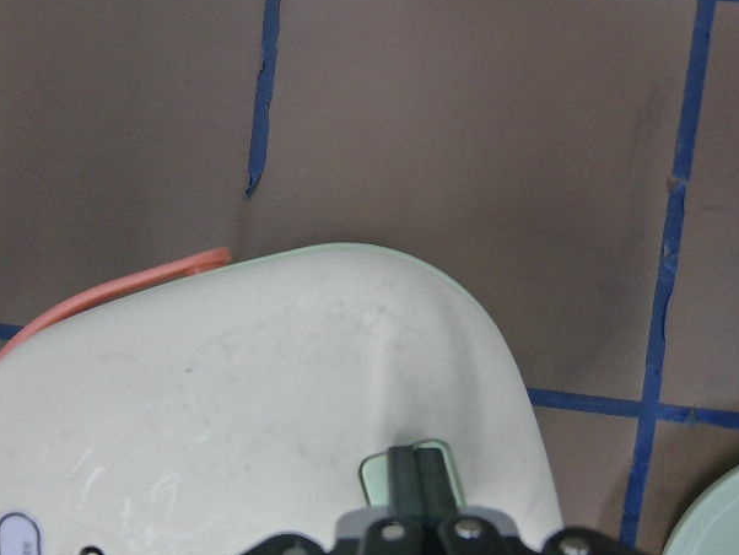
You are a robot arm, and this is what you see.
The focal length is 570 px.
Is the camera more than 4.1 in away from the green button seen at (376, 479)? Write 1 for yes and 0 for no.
1
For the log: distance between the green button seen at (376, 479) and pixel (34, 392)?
roughly 100 mm
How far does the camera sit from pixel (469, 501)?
roughly 156 mm
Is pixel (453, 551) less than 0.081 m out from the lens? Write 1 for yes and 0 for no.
0
